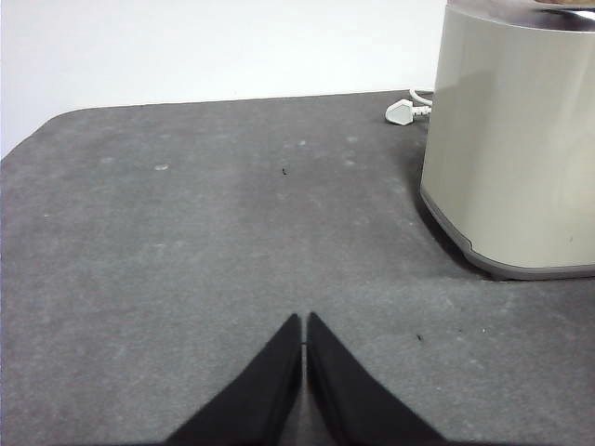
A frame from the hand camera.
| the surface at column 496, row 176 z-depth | 27.0cm. |
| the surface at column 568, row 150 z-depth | 24.1cm. |
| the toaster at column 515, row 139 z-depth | 25.2cm. |
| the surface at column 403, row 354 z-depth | 26.0cm. |
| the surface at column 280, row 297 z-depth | 30.5cm. |
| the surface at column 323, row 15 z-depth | 66.0cm. |
